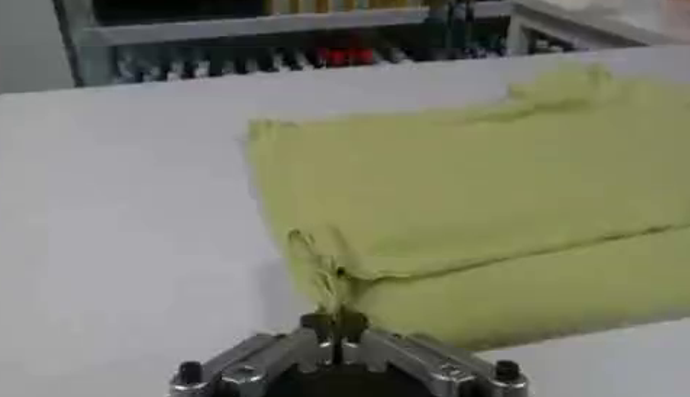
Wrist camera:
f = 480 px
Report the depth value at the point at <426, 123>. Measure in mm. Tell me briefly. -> Close to 457 mm.
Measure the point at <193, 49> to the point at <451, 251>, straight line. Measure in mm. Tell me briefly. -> Around 1330 mm.
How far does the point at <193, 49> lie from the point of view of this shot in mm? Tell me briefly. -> 1417 mm.
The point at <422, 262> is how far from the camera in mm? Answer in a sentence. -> The camera is 283 mm from the point at <422, 262>.
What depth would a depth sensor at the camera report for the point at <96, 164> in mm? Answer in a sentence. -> That's 389 mm.
